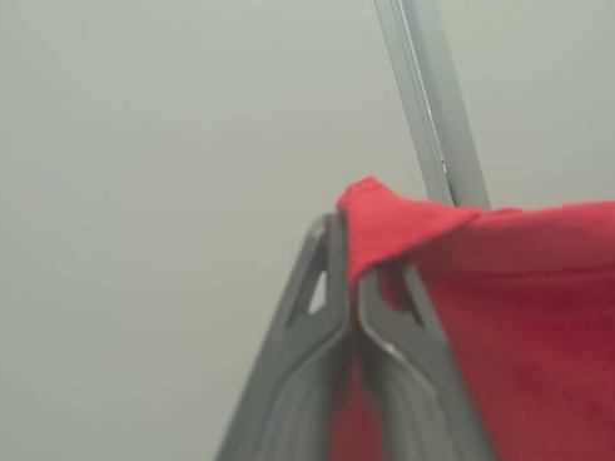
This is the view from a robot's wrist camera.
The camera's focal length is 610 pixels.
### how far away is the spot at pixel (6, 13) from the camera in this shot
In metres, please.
approximately 0.556 metres

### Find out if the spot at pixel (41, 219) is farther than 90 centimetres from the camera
no

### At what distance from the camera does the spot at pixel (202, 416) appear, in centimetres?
approximately 61.2 centimetres

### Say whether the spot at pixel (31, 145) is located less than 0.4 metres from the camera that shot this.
no

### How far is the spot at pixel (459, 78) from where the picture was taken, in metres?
approximately 0.679 metres

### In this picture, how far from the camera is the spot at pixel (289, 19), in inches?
approximately 24.7 inches

